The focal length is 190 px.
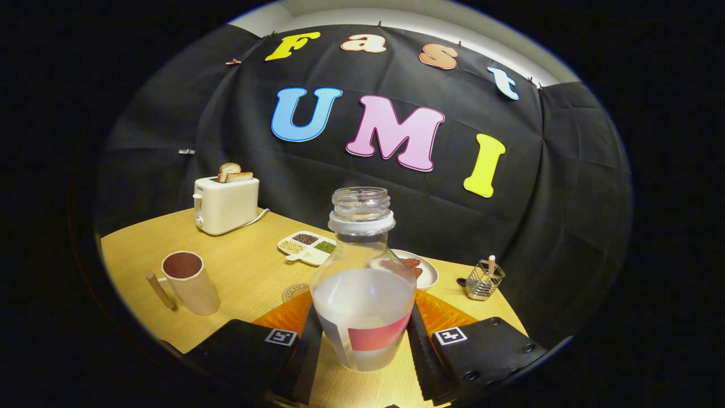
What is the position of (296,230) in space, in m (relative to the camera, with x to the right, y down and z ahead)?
(-0.224, 0.068, 0.559)

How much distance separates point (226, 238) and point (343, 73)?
84.4cm

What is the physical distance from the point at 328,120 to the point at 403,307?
745 mm

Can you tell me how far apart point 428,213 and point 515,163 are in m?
0.510

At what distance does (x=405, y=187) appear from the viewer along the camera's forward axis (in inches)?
26.49

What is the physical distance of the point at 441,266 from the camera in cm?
52.2

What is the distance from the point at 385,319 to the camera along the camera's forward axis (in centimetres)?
8.1

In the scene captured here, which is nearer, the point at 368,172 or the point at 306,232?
the point at 306,232

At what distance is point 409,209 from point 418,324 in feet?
2.052

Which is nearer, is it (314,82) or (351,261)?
(351,261)

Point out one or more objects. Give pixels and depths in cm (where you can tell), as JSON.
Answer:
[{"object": "white toaster", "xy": [226, 205], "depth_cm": 40.1}, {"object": "white plate", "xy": [426, 273], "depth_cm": 43.5}, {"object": "round coaster", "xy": [294, 292]}, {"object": "wire holder", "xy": [482, 282]}, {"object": "beige cup", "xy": [190, 282]}, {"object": "wooden table", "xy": [249, 272], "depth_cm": 30.3}]

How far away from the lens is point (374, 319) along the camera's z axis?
8.0cm

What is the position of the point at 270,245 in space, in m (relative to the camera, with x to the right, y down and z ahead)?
(-0.249, 0.101, 0.427)

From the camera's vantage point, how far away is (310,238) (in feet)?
1.603

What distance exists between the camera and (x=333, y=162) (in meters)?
0.677

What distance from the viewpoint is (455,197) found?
2.179 feet

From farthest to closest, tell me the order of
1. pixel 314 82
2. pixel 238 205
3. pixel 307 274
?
pixel 314 82 > pixel 238 205 > pixel 307 274

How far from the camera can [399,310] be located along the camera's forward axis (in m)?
0.084
